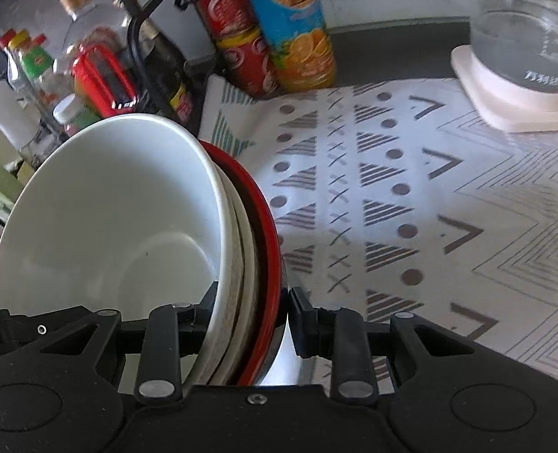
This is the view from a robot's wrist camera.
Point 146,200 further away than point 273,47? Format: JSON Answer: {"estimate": false}
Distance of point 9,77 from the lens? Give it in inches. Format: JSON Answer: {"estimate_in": 15.1}
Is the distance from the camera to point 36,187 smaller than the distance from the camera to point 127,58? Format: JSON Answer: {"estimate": true}
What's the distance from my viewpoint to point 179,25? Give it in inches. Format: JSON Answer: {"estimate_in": 16.4}
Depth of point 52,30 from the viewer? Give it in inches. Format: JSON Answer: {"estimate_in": 15.6}
